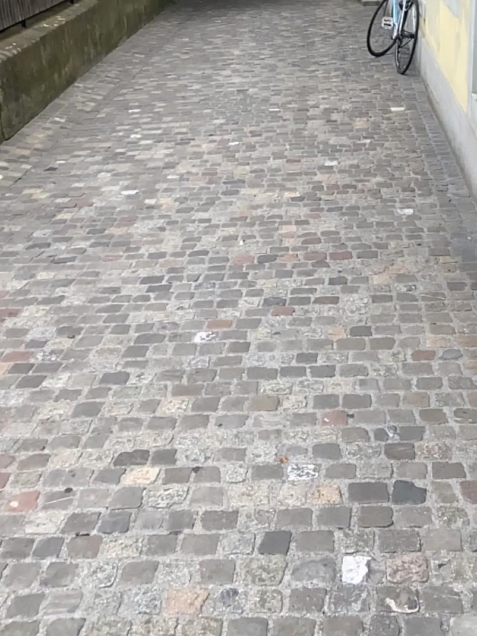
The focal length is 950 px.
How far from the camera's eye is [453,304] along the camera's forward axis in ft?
11.9

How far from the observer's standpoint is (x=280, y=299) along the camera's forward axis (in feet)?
12.5

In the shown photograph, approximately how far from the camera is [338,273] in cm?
402

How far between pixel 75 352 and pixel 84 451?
690mm

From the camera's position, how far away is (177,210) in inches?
196

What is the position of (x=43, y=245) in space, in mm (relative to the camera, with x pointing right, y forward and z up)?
(-928, 4596, 347)

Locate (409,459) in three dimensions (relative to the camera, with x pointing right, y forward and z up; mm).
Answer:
(478, 2685, -395)

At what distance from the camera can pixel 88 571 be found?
94.0 inches

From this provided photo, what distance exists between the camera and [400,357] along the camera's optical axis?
327 cm

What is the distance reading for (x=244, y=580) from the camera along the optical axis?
231cm

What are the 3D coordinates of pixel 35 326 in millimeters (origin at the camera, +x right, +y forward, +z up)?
(-785, 3753, -28)

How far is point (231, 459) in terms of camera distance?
278 centimetres

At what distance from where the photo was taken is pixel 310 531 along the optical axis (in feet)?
8.02
